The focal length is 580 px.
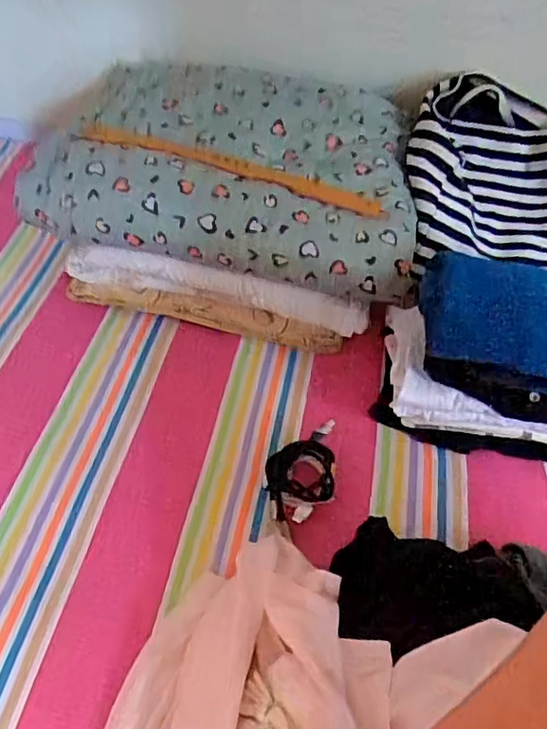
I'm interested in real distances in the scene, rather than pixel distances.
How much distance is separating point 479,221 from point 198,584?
0.656 metres

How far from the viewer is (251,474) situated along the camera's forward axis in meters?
0.715

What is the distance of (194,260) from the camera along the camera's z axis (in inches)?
30.22

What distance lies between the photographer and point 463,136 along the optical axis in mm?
895

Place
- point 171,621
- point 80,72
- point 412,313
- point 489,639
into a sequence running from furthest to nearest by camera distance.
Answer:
point 80,72 > point 412,313 > point 171,621 > point 489,639

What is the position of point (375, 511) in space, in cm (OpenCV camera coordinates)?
(14.1, 20.2, 79.1)

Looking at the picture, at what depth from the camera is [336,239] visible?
748 millimetres

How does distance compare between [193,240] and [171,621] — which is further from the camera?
[193,240]

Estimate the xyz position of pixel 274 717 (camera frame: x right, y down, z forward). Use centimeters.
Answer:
(0.1, 28.0, 45.7)

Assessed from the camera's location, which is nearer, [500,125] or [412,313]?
[412,313]

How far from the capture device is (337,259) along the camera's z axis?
73.3cm

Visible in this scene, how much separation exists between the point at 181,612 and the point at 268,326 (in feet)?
1.362

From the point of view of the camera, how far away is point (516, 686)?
0.313m

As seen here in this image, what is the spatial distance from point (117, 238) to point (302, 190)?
0.253 meters

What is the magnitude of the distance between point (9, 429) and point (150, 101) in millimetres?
599

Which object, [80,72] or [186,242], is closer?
[186,242]

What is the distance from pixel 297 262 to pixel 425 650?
1.528ft

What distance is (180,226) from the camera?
0.730 m

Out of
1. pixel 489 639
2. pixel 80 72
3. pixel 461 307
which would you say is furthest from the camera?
pixel 80 72

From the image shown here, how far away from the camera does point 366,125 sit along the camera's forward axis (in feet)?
2.784

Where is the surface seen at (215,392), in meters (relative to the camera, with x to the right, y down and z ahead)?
(-0.091, 0.045, 0.907)

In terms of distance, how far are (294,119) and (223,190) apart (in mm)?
180

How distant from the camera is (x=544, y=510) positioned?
75.8cm
